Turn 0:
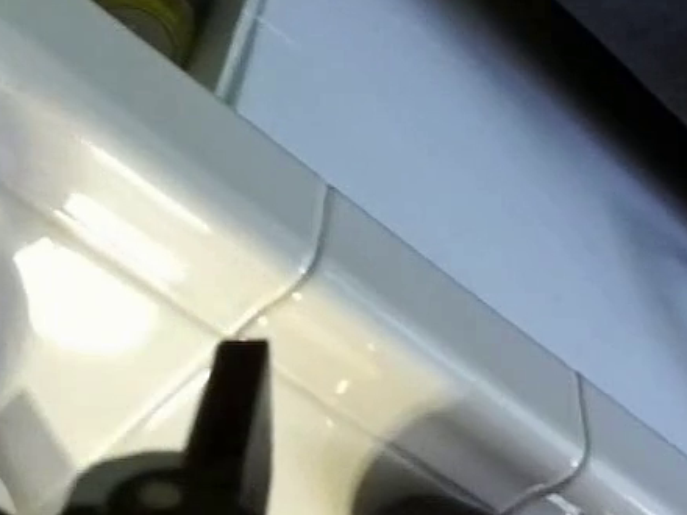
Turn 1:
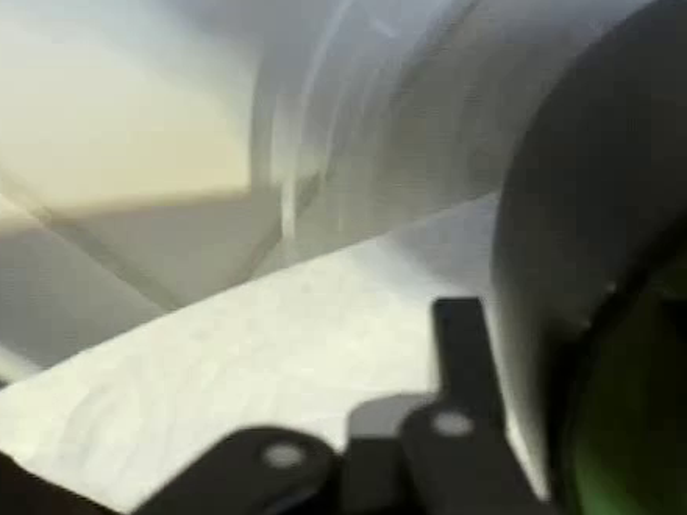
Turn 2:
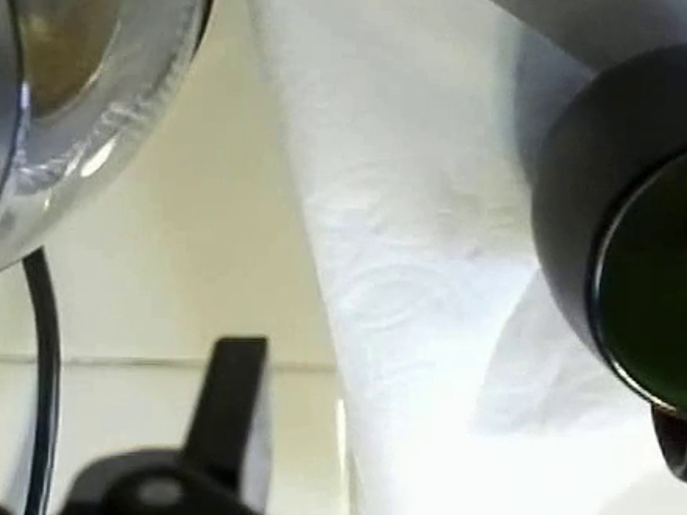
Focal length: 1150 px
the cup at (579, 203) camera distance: 331 millimetres.
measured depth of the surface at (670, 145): 307 millimetres.
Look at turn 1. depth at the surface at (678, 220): 146 millimetres.
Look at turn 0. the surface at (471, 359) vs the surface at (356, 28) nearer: The surface at (471, 359).
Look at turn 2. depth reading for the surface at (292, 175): 401 millimetres.
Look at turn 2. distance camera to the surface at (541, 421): 452 millimetres.
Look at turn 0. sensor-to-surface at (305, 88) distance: 548 millimetres.
